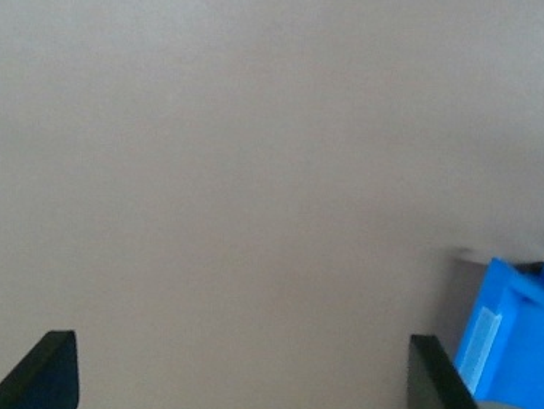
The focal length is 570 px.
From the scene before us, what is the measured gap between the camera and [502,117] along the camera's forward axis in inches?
22.16

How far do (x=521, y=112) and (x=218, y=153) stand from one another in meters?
0.315

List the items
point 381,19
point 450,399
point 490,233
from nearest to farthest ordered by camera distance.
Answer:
point 450,399
point 381,19
point 490,233

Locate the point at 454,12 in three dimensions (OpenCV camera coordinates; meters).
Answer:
(0.181, -0.190, 0.542)

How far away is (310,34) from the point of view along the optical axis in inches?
22.19

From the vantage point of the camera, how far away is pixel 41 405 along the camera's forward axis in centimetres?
13.4

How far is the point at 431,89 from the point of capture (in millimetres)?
563

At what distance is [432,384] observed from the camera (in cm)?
12.7

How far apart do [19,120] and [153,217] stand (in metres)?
0.183

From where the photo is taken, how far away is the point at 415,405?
14.5 cm

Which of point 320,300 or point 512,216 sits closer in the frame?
point 512,216

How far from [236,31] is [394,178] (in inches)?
8.87

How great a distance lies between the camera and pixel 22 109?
615 mm

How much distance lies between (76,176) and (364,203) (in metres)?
0.318

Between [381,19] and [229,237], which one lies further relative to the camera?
[229,237]

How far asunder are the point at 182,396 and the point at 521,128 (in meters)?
0.483

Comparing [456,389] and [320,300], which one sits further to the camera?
[320,300]

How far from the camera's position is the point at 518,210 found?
0.585m

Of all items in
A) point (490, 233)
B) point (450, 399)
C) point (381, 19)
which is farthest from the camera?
point (490, 233)

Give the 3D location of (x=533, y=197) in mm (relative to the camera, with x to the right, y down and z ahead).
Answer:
(271, -8, 580)

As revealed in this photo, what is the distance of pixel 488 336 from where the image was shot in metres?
0.563

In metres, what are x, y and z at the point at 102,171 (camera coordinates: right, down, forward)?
(-0.187, -0.038, 0.623)

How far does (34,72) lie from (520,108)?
0.513 m
